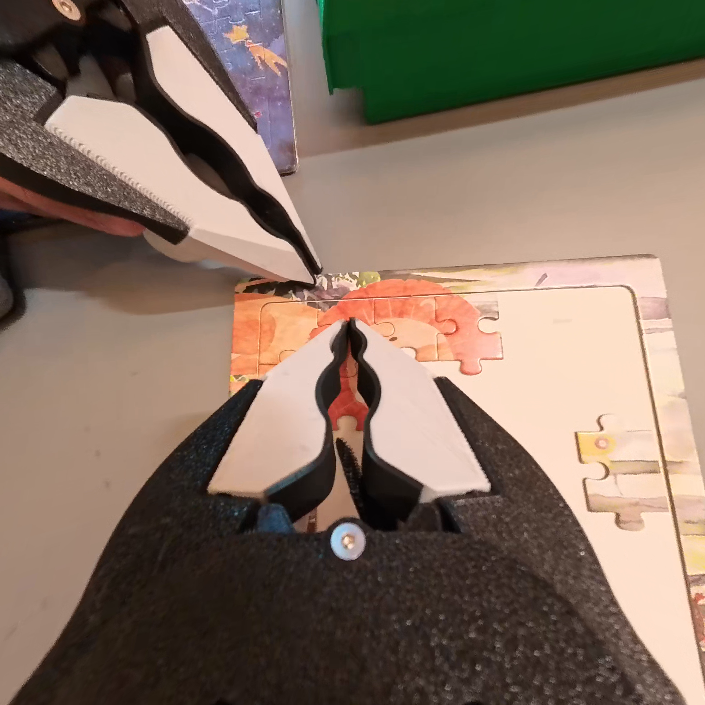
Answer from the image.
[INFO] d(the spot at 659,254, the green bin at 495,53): 13 cm.
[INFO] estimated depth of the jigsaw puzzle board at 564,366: 14 cm.
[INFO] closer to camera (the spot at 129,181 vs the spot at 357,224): The spot at 129,181.
